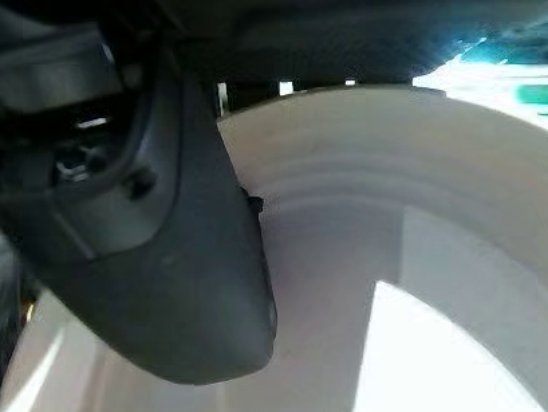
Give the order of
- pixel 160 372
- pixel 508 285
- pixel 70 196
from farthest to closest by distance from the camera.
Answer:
pixel 508 285 → pixel 160 372 → pixel 70 196

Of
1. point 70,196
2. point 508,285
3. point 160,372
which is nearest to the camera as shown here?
point 70,196

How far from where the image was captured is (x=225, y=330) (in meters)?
0.082

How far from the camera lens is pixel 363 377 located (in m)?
0.108

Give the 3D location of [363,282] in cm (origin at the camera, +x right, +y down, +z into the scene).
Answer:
(2.6, 2.2, 11.7)

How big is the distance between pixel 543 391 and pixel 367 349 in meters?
0.050

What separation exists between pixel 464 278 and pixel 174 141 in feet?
0.314

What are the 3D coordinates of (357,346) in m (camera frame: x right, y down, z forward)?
(0.023, 0.039, 0.111)

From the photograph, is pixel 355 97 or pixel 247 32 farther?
pixel 355 97

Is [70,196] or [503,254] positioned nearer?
[70,196]

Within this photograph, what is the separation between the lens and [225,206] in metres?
0.073

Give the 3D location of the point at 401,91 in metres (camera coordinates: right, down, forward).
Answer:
(0.032, -0.028, 0.102)

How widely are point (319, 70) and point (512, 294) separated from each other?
0.085 meters

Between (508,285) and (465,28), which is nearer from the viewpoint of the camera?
(465,28)

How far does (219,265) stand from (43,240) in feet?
0.091

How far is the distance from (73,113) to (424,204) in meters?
0.098

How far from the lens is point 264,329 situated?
9.7 cm

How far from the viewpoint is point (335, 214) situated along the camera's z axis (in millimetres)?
122

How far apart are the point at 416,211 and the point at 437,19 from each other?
67 mm

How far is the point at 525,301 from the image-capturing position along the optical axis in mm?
113

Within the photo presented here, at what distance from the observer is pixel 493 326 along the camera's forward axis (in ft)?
0.371

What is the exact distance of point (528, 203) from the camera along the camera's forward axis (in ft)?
0.364

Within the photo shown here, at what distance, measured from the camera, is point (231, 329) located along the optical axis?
8.3 centimetres
